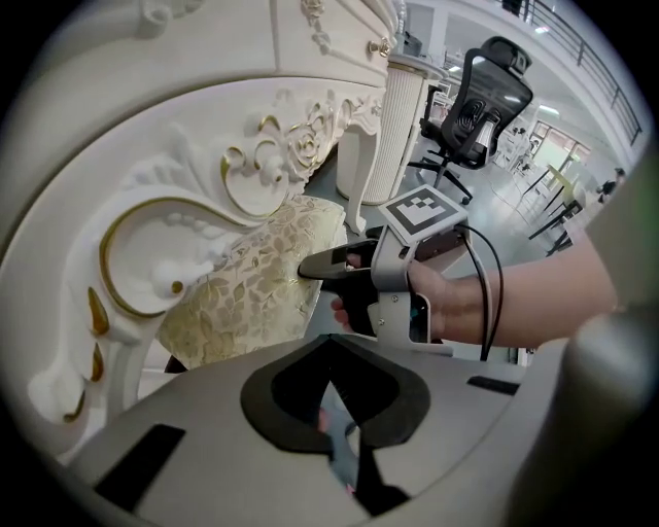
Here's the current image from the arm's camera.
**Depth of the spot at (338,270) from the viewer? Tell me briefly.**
About 16.2 centimeters.

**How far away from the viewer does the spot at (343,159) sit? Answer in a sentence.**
The spot at (343,159) sits about 73.9 centimeters away.

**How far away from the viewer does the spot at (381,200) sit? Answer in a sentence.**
It's roughly 86.7 centimeters from the lens.

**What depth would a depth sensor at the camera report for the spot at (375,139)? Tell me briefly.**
About 38.4 centimeters from the camera.

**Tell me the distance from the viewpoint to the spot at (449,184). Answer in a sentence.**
The camera is 111.3 centimeters from the spot at (449,184).

